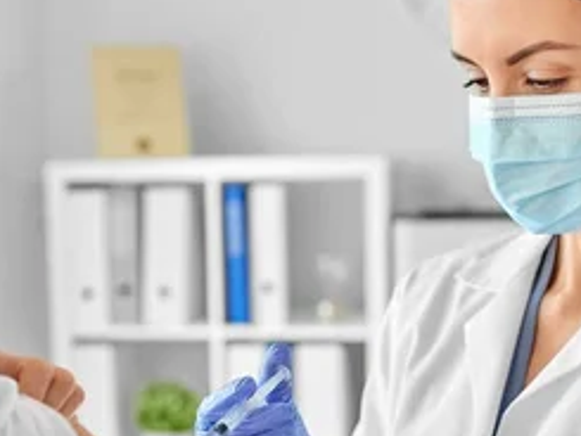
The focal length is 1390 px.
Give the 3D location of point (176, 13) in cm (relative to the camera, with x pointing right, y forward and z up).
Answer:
(-27, 338, 49)

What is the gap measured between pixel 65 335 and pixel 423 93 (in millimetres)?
1006

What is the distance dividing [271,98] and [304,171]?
366mm

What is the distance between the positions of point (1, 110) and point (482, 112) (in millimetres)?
2036

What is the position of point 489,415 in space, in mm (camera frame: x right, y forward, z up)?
(194, 1340, -192)

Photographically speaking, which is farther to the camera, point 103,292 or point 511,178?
point 103,292

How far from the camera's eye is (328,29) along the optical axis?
10.9 feet

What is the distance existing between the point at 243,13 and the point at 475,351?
81.6 inches

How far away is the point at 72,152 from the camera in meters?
3.46

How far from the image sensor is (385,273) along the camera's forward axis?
309 centimetres

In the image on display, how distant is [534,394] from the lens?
4.32 ft

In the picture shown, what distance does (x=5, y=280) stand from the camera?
125 inches

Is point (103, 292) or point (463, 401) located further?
point (103, 292)

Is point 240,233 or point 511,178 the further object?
point 240,233

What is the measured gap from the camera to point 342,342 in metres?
3.11

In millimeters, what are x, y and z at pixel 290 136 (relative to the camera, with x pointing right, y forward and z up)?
(0, 3354, 195)

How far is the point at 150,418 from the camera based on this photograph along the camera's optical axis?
3128 millimetres

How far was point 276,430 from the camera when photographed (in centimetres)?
130

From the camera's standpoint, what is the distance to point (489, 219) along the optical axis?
2995 millimetres

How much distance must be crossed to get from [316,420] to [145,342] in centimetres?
58

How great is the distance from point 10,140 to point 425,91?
97 cm
